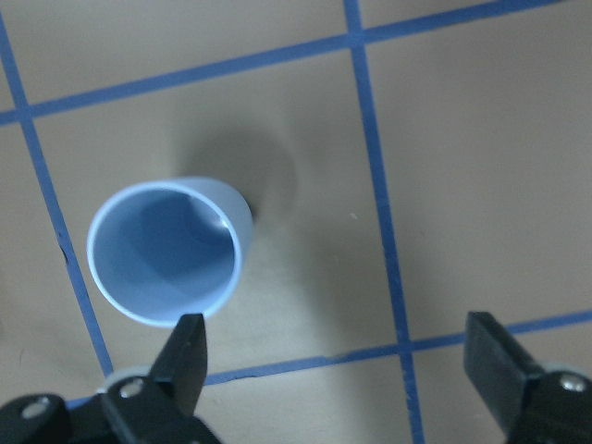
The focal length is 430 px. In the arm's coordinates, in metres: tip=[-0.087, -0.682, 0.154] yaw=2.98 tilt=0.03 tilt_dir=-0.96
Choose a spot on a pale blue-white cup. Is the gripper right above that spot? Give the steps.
Pale blue-white cup: pixel (167, 242)
Going straight down, the gripper lands at: (329, 232)
Error right in the picture: about -0.110 m
Error up in the picture: about 0.000 m
Picture right, in the arm's axes = (cos(yaw), sin(yaw)) = (cos(2.98), sin(2.98)) = (-0.987, 0.161)
Picture up, in the arm's axes = (-sin(yaw), cos(yaw)) = (-0.161, -0.987)
Move = error right * picture right + error up * picture up = -0.110 * (-0.987, 0.161) + 0.000 * (-0.161, -0.987) = (0.109, -0.018) m
Goal = tip + move = (-0.087, -0.682) + (0.109, -0.018) = (0.022, -0.700) m
Distance to move = sqrt(0.109^2 + (-0.018)^2) = 0.110 m
Lined up (within 0.02 m)? 0.110 >= 0.02, so no
